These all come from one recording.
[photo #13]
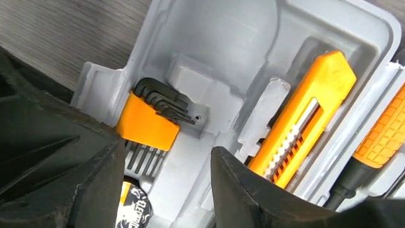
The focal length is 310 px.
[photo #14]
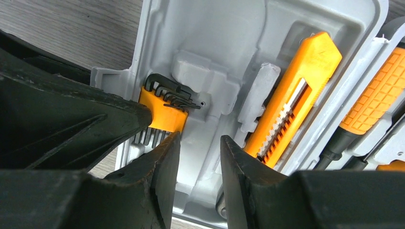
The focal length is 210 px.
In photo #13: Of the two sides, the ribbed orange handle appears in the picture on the right.
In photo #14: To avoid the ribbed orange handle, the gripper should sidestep left.
